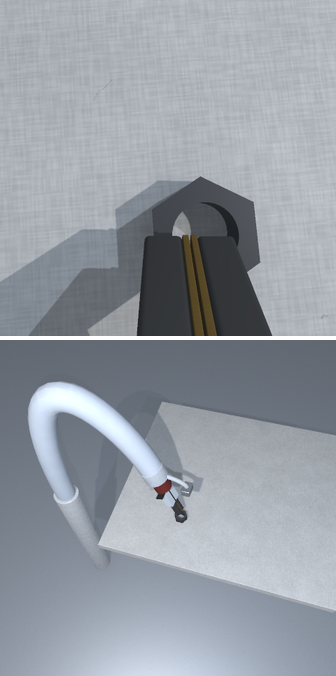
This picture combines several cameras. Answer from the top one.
Aligning the TCP with the nut requires a shift to the right.
The approach depth from the fingertips to the nut is about 0.7 in.
In gripper coordinates, the vertical delta from the gripper's pointing axis to the nut is 0.4 in up.
